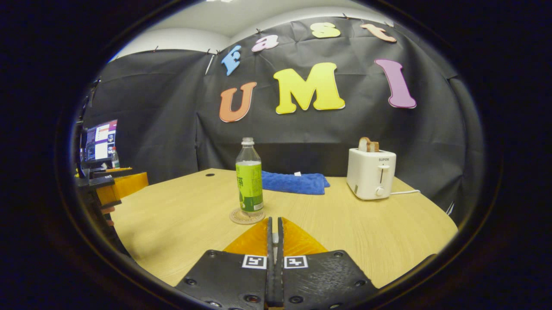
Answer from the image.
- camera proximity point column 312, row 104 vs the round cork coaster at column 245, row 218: round cork coaster at column 245, row 218
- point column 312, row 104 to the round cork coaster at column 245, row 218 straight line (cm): 65.3
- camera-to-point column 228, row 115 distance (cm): 95.1
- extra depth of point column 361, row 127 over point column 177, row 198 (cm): 10.2
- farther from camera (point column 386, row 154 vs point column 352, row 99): point column 352, row 99
